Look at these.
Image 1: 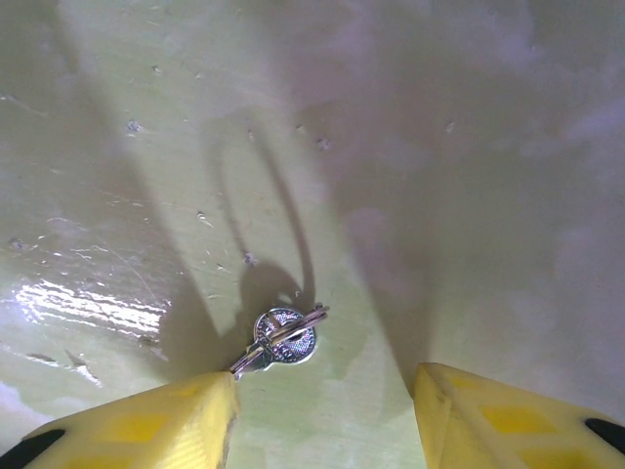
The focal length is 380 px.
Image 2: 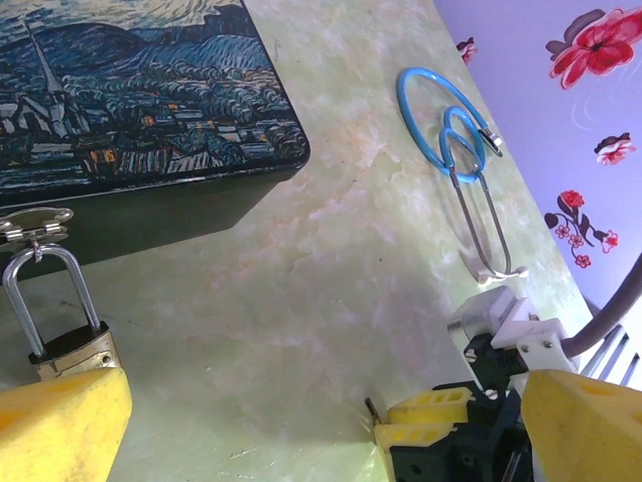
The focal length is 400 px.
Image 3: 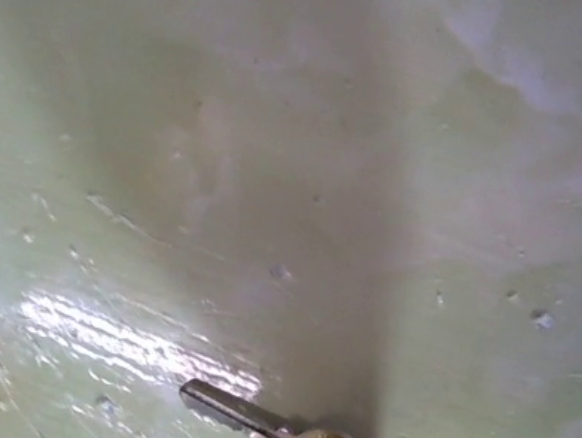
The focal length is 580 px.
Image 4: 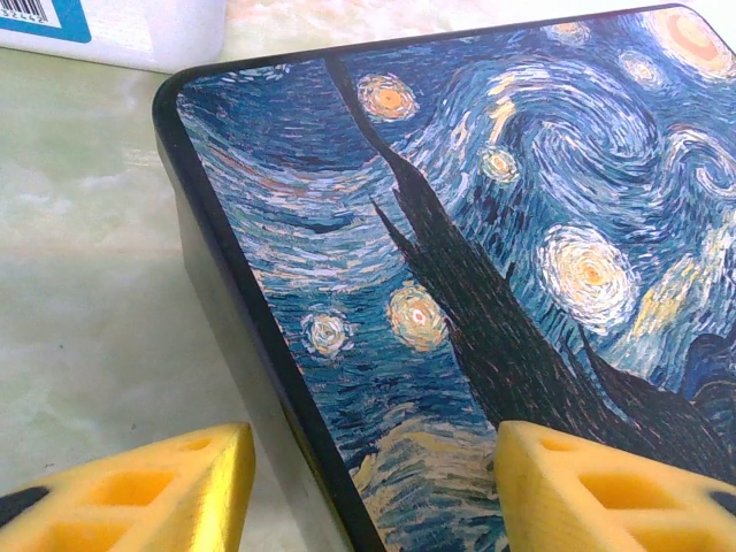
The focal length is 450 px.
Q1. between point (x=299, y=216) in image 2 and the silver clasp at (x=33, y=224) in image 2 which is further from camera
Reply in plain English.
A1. Comparing how far point (x=299, y=216) in image 2 and the silver clasp at (x=33, y=224) in image 2 are from the camera, the farther is point (x=299, y=216) in image 2.

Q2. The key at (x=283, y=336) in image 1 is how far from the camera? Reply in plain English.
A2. The key at (x=283, y=336) in image 1 appears at a camera distance of 9.2 centimeters.

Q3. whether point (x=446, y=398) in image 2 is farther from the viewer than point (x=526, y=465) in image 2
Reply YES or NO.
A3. YES

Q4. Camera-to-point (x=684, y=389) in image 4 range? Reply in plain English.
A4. In camera coordinates, point (x=684, y=389) in image 4 has a depth of 11.6 centimeters.

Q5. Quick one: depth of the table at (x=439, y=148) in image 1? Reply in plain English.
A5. The camera sees the table at (x=439, y=148) in image 1 at a depth of 8.7 centimeters.

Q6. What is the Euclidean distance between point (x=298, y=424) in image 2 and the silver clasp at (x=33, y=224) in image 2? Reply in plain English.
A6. Measured in 3D, the distance from point (x=298, y=424) in image 2 to the silver clasp at (x=33, y=224) in image 2 is 17.6 centimeters.

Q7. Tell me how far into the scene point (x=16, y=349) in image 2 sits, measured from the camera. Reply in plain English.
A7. Measured from the camera, point (x=16, y=349) in image 2 is 17.2 centimeters away.

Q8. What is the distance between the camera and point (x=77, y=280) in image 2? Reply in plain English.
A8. The image puts point (x=77, y=280) in image 2 at a depth of 15.6 centimeters.

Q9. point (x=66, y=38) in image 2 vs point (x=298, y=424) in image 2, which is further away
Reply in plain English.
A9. Between point (x=66, y=38) in image 2 and point (x=298, y=424) in image 2, the more distant from the lens is point (x=298, y=424) in image 2.

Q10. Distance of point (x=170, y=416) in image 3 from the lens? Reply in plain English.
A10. The z-distance from the camera to point (x=170, y=416) in image 3 is 10.0 centimeters.

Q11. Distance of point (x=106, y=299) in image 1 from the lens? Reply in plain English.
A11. The distance between the lens and point (x=106, y=299) in image 1 is 9.0 centimeters.

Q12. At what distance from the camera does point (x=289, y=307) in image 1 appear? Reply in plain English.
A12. The distance from the camera to point (x=289, y=307) in image 1 is 9.1 centimeters.

